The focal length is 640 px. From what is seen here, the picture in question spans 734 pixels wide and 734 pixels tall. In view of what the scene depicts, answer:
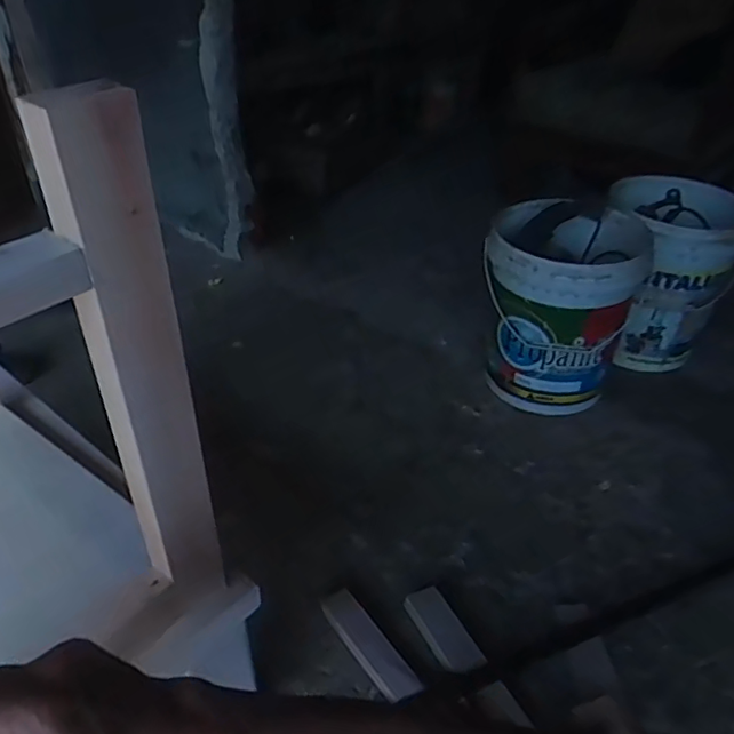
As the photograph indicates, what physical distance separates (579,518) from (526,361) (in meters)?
0.331

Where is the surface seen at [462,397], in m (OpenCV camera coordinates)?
(0.210, 0.067, 1.404)

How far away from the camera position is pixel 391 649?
3.065 feet

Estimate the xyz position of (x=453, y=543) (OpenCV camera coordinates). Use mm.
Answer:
(153, 313, 1131)

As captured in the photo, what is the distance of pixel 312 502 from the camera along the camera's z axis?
114.0 cm

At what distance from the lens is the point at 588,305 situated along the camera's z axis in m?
1.223

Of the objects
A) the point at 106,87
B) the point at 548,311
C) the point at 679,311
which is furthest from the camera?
the point at 679,311

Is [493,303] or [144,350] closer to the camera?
[144,350]

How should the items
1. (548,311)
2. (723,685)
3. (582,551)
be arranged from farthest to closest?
(548,311) > (582,551) > (723,685)

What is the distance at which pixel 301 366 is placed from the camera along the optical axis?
1583mm

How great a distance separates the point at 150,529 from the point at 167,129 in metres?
1.540

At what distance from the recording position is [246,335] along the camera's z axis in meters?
1.652

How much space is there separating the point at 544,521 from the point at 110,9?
5.388 feet

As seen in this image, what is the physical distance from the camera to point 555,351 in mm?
1291

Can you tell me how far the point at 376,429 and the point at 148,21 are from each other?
1186 millimetres

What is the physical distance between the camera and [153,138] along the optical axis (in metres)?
1.842

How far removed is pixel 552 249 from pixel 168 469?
3.573ft

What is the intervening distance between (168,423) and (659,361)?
4.505 ft

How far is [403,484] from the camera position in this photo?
1.222 metres

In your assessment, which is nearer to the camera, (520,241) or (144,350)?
(144,350)

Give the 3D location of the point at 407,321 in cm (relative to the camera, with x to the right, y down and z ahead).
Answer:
(10.2, -11.3, 160.1)

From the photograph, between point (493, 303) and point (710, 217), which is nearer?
point (493, 303)

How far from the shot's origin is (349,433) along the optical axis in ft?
4.278
